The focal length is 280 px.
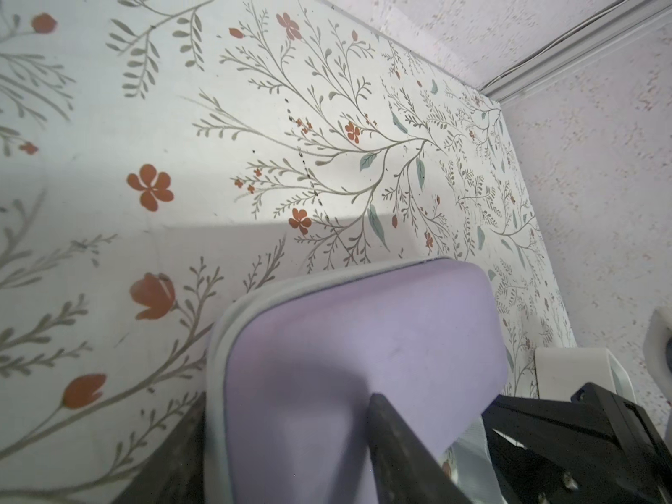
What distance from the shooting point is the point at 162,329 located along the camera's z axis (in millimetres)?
95

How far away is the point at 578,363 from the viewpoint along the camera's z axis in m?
0.334

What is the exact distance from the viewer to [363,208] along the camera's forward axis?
198 millimetres

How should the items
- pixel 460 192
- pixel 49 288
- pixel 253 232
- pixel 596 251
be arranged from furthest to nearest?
1. pixel 596 251
2. pixel 460 192
3. pixel 253 232
4. pixel 49 288

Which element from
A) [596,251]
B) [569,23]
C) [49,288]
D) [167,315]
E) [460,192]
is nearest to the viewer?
[49,288]

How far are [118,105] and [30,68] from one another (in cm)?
2.7

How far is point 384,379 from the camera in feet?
0.359

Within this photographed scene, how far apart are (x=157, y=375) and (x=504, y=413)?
0.624 feet

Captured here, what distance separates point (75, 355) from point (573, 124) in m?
0.673

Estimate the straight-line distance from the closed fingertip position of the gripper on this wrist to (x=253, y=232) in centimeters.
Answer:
7.4

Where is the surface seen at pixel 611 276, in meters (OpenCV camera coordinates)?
(0.426, 0.035, 0.508)

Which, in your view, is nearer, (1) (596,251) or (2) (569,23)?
(2) (569,23)

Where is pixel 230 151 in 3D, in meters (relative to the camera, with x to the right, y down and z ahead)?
(-0.052, -0.046, 0.132)

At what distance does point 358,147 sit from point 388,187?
0.038m

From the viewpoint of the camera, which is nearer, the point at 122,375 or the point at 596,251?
the point at 122,375

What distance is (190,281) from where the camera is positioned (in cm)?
10.5

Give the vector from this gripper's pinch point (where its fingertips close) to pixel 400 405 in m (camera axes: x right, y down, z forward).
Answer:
(0.037, 0.006, 0.018)

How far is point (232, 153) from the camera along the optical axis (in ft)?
0.434

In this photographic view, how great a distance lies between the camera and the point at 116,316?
0.086 meters

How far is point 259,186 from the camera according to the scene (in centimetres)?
14.0

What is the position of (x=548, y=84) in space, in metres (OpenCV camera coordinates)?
(0.352, -0.264, 0.526)

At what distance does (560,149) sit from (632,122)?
7.9 cm

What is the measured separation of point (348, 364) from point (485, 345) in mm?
102

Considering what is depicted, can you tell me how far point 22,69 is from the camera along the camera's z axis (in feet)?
0.267

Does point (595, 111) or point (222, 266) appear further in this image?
point (595, 111)

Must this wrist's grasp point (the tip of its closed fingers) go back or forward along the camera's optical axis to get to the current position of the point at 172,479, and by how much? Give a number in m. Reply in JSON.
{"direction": "back", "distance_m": 0.036}

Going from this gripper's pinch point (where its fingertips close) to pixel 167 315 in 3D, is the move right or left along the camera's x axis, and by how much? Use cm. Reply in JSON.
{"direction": "left", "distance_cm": 4.9}
